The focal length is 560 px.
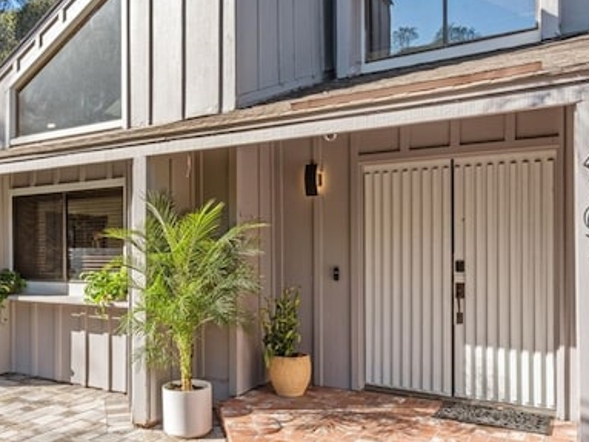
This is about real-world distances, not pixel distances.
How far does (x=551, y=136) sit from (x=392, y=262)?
1711mm

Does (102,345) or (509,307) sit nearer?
(509,307)

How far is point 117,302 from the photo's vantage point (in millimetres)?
5635

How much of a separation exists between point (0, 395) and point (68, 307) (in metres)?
1.22

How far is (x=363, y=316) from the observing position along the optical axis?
5760 mm

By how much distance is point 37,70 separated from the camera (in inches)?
267

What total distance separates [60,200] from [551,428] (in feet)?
18.1

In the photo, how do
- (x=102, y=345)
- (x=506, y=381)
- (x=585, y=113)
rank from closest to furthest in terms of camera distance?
1. (x=585, y=113)
2. (x=506, y=381)
3. (x=102, y=345)

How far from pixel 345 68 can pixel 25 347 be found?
522 centimetres

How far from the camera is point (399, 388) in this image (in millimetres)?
5617

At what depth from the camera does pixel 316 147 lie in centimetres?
593

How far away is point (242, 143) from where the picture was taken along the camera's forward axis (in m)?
4.55

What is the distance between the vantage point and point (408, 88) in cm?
398

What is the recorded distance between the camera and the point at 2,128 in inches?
275

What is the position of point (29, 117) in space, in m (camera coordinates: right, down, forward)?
(-3.34, -1.31, 6.81)

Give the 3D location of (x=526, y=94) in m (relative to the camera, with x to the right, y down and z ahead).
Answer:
(1.34, -0.73, 3.57)

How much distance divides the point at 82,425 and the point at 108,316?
4.28 feet

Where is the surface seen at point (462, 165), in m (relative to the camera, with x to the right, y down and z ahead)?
(1.48, -0.49, 5.38)

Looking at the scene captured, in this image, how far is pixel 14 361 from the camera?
6.86 meters

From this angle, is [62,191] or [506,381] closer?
[506,381]

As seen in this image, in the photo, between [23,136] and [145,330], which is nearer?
[145,330]

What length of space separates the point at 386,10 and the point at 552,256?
3.32m

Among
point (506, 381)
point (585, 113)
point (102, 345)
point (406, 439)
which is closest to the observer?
point (585, 113)
